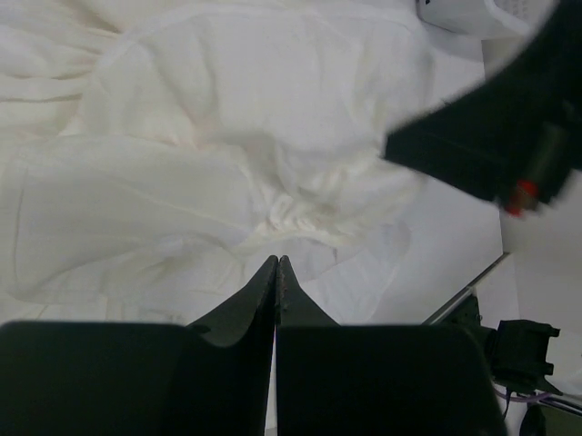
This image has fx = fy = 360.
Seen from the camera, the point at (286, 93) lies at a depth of 0.334 meters.
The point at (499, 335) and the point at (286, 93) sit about 0.436 meters from each other.
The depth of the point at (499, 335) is 0.492 meters.
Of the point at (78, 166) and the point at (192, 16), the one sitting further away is the point at (192, 16).
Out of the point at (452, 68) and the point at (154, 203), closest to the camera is the point at (154, 203).
